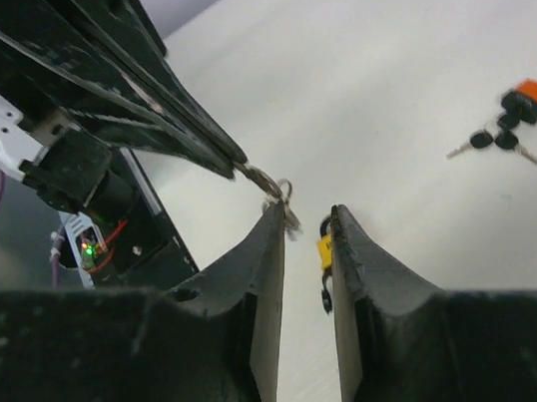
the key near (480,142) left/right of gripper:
right
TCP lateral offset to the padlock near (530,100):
right: 23.9 cm
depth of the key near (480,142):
48.1 cm
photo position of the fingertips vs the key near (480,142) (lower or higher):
lower
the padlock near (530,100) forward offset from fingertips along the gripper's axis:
26.9 cm
